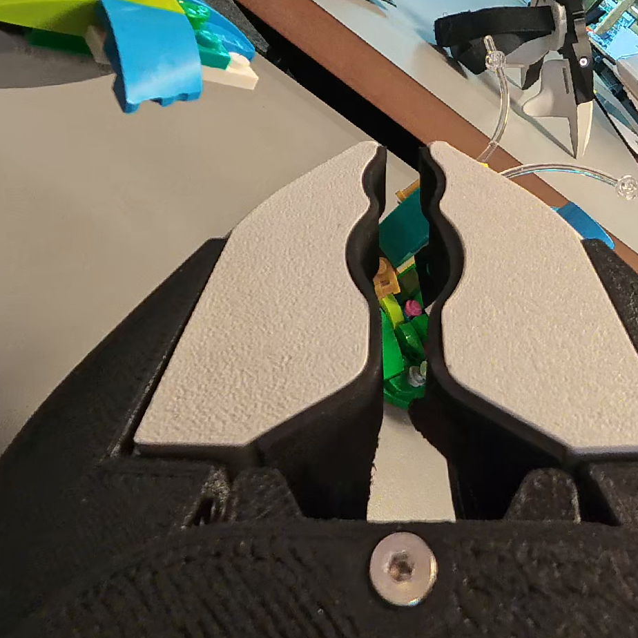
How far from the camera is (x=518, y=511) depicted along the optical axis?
0.061 metres

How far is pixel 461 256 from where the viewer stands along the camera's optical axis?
89mm

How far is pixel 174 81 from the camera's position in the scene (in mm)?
100

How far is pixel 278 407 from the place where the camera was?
7.4cm

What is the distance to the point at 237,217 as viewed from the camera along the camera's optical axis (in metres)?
0.237

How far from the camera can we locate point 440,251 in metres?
0.097

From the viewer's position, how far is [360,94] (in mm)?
346

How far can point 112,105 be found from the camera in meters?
0.240

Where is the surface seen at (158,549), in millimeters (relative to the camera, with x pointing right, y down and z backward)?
(-14, 19, -61)

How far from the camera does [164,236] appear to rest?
8.31 inches
